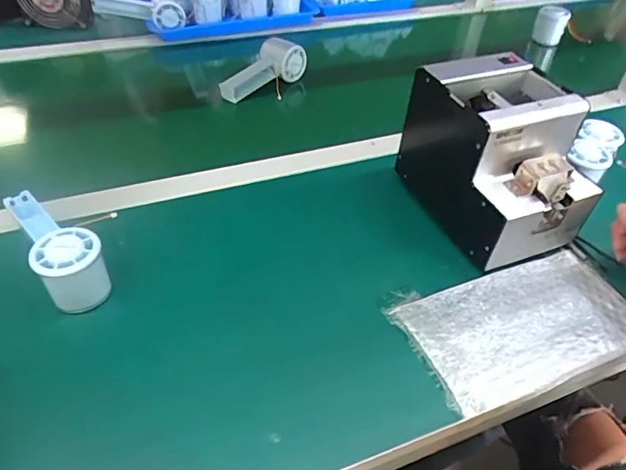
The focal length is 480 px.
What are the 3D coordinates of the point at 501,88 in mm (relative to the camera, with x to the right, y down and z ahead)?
(204, -158, 522)

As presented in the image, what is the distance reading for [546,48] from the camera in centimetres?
94.7

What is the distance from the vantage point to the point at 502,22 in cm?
109.6

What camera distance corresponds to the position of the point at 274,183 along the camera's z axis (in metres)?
0.593

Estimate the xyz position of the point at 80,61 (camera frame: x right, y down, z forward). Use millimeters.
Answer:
(-407, -304, 844)

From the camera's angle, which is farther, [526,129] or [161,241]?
[161,241]

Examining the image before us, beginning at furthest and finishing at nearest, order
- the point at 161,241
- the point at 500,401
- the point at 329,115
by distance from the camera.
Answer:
the point at 329,115 > the point at 161,241 > the point at 500,401

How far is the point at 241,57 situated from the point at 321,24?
0.562 feet

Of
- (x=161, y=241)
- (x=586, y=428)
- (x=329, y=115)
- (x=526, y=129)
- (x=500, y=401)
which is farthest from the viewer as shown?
(x=329, y=115)

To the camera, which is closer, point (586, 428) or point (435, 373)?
point (435, 373)

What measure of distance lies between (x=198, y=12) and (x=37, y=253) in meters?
0.632

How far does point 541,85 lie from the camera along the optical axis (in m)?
0.531

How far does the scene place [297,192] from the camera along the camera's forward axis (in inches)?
23.35

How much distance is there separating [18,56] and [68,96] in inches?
7.12

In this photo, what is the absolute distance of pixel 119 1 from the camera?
0.838m

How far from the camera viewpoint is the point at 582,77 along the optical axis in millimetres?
1601

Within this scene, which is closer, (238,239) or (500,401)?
(500,401)

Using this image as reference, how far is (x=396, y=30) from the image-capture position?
40.26 inches

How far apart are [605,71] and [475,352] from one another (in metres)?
1.598

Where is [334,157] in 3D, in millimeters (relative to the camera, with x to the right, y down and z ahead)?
(28, -102, 636)

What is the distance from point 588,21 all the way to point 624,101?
940 mm

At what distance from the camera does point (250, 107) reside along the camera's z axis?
78.3 centimetres

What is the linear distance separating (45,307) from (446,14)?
96.1 cm
